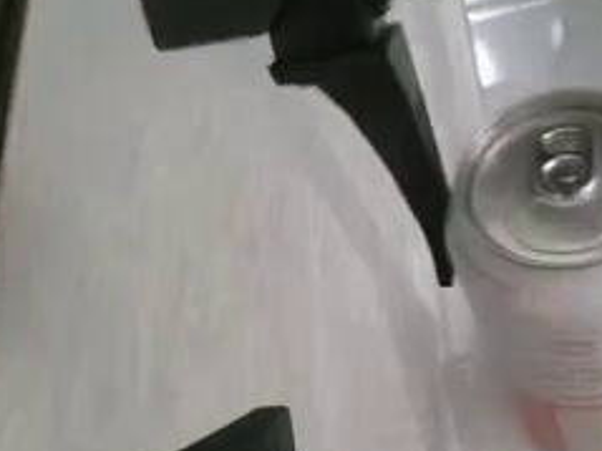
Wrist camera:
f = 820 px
Where along the depth axis is point (31, 444), counting from the camera, in centimetres? -> 37.3 cm.
How far is point (31, 444) from the orange can near (578, 275), in centimetres? -> 26.8 cm.
What is the depth value of the orange can near (578, 275), in centimetres? -> 19.0 cm.
Point (76, 444) closer than point (363, 129)? -> No.
